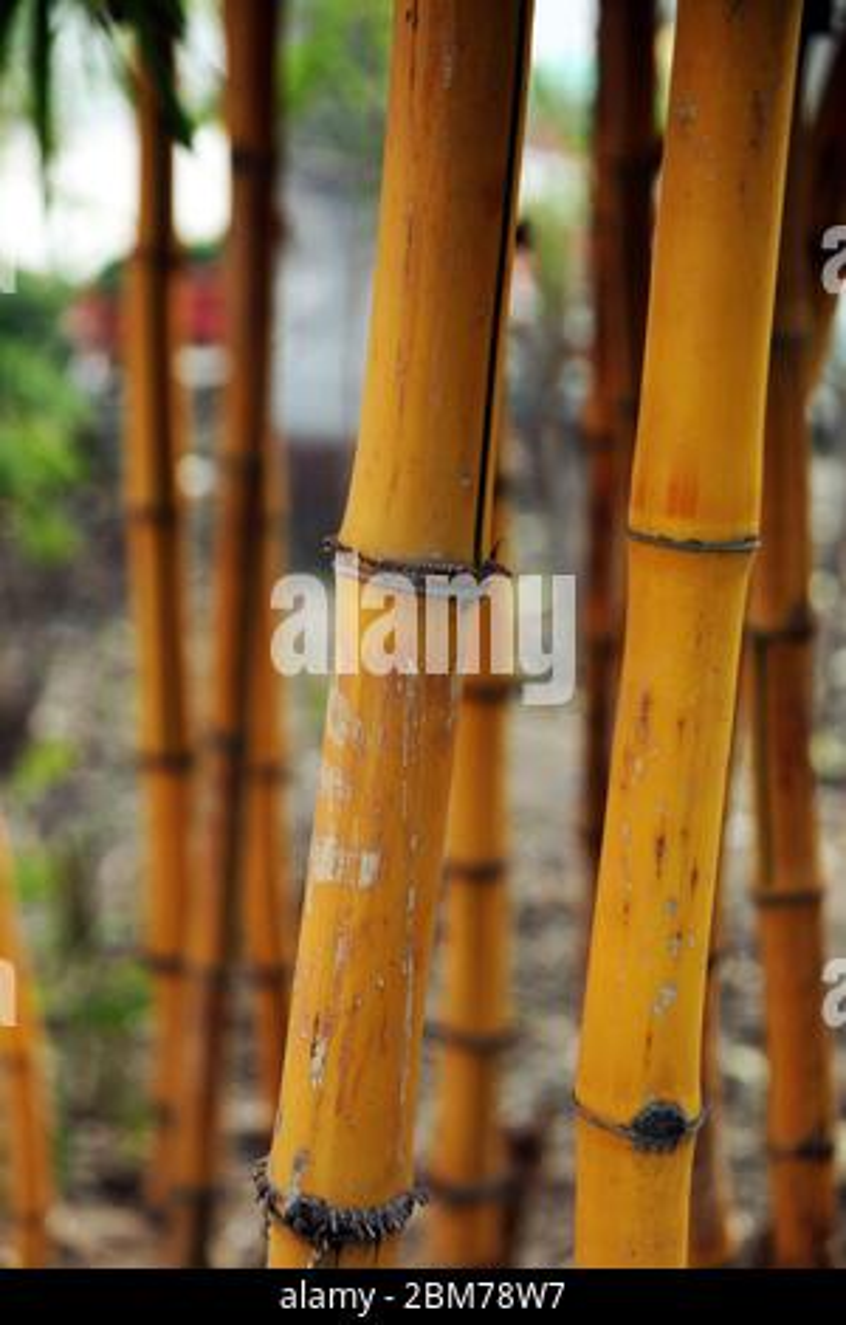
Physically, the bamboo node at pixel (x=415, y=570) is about 0.3 ft in length.
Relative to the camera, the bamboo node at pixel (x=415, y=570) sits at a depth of 4.0 ft.
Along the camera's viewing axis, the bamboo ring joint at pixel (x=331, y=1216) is 4.2 ft out.
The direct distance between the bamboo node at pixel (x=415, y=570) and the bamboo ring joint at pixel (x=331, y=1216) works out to 1.1 ft.
